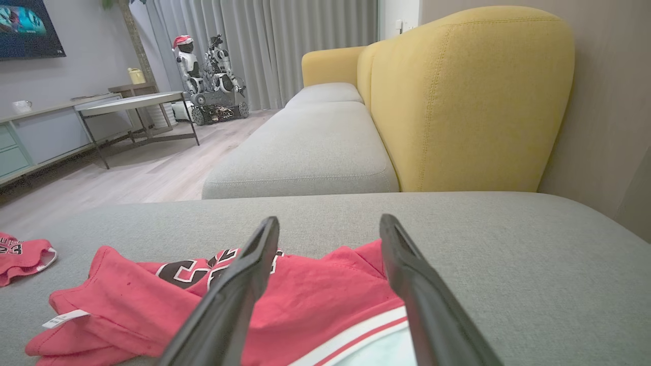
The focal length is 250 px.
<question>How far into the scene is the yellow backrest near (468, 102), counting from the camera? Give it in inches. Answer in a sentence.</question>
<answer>The camera is separated from the yellow backrest near (468, 102) by 19.3 inches.</answer>
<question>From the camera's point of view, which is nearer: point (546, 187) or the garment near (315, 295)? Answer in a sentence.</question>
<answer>The nearer to the camera, of point (546, 187) and the garment near (315, 295), is the garment near (315, 295).</answer>
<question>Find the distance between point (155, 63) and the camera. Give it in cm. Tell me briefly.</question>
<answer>Point (155, 63) appears at a camera distance of 323.2 centimetres.</answer>
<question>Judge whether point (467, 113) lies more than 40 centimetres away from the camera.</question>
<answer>yes</answer>
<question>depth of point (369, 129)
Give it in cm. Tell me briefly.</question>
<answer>Point (369, 129) lies at roughly 96.8 centimetres from the camera.</answer>
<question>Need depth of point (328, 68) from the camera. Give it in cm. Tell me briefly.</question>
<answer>The range from the camera to point (328, 68) is 262.4 centimetres.</answer>
